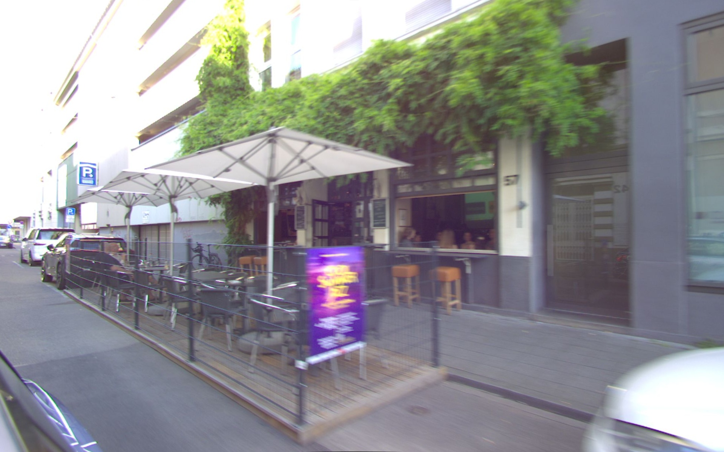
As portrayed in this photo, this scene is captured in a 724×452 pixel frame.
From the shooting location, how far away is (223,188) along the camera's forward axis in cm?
741

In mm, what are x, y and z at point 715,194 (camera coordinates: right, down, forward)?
(4511, -368, 4728)

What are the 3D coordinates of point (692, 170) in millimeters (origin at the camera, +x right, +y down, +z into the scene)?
(4068, -635, 4557)

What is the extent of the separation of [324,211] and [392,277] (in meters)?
3.21

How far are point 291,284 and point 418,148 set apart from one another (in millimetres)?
4995

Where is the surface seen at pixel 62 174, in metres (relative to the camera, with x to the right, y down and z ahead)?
(-28.42, -4.67, 36.32)

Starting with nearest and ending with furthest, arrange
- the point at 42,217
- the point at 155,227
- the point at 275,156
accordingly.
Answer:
the point at 275,156, the point at 155,227, the point at 42,217

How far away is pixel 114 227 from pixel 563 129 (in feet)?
79.8

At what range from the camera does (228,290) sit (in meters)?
11.5

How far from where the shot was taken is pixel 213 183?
7.32 metres

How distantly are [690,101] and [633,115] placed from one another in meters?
0.77

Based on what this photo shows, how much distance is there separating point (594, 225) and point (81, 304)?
32.2ft

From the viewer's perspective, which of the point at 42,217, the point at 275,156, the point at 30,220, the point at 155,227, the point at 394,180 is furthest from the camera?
the point at 30,220

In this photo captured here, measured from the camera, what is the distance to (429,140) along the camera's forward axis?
23.7 ft

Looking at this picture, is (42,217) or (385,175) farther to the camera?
(42,217)

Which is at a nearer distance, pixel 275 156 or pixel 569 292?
pixel 275 156

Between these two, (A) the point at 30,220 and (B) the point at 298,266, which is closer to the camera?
(B) the point at 298,266

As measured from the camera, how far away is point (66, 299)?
8728 millimetres

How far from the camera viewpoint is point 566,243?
5.97m

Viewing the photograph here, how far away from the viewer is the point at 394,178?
7753 millimetres

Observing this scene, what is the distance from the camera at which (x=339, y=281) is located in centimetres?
926

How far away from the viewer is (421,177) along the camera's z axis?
24.1 ft

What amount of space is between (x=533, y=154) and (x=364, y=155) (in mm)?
2816
